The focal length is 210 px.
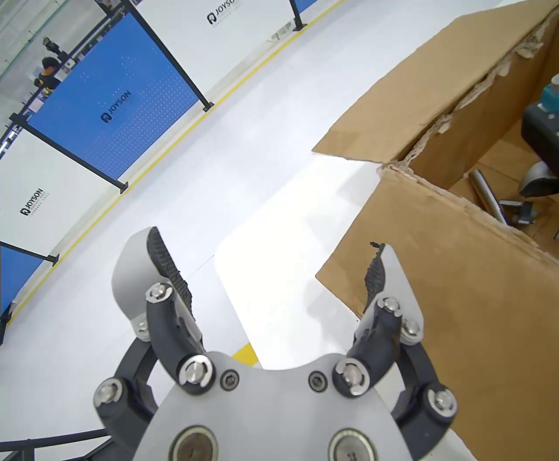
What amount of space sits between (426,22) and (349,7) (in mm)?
1043

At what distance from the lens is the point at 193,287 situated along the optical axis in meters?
1.394

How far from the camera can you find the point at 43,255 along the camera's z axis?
2494 millimetres

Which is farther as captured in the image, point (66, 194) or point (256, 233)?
point (66, 194)

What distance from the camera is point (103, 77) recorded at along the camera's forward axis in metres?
1.805

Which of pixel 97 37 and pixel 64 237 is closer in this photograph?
pixel 97 37

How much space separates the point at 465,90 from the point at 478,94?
0.017 metres

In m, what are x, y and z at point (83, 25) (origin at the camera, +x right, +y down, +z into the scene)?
(-3.519, -3.917, 3.368)

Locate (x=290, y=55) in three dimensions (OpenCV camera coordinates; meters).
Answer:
(0.204, -1.875, 2.099)

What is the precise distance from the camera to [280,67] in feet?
6.820

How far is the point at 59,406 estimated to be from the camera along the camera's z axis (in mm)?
1456

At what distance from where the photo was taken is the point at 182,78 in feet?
6.927

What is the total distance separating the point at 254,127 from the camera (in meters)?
1.810

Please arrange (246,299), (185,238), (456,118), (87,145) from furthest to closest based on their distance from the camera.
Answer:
(87,145) → (185,238) → (246,299) → (456,118)

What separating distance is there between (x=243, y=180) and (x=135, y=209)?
1312 millimetres

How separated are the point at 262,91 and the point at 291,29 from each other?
112.2 cm

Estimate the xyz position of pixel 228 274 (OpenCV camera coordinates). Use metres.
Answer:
(-0.078, 0.072, 0.385)

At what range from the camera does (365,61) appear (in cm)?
154.9

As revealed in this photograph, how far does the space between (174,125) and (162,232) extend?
140.8cm

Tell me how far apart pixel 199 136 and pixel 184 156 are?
271mm

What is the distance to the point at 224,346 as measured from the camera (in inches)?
44.76

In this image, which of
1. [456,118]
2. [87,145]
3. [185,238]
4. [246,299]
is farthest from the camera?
[87,145]

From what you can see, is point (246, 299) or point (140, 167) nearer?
point (246, 299)
